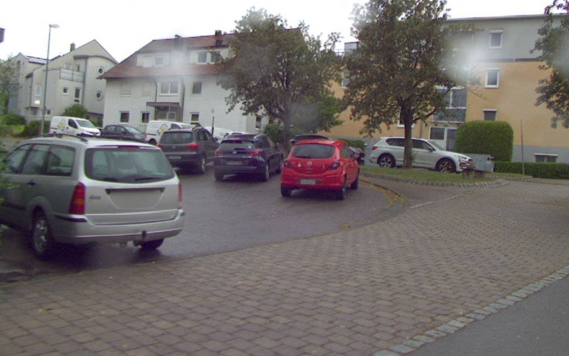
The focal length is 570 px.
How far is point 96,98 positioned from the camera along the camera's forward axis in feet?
207

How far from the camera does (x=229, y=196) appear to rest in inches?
576

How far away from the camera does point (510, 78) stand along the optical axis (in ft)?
128

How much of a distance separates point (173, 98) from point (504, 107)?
2821 cm

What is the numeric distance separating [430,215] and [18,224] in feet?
26.5

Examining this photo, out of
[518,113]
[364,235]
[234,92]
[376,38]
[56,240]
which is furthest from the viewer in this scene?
[518,113]

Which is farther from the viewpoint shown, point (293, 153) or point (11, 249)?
point (293, 153)

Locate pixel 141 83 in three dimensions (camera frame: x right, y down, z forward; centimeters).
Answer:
(-1408, -896, 5462)

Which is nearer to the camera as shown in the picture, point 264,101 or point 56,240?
point 56,240

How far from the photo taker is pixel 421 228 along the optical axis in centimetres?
1050

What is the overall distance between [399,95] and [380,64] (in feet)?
8.03

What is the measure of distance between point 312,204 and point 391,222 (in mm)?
2897

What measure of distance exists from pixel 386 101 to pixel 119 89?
38.8 meters

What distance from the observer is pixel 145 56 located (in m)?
55.8

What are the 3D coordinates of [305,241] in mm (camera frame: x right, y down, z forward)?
(305, 921, 8670)

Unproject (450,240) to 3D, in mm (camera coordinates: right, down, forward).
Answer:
(2673, 965, 9510)

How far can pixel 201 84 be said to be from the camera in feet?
166

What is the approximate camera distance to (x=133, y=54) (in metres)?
59.9

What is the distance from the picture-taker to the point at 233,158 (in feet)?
59.1

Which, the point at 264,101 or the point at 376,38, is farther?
the point at 264,101

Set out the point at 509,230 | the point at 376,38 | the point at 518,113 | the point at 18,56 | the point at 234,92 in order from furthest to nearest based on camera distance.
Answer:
the point at 18,56, the point at 518,113, the point at 234,92, the point at 376,38, the point at 509,230

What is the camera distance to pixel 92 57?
62308 mm

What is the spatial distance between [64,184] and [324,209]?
7.21 meters
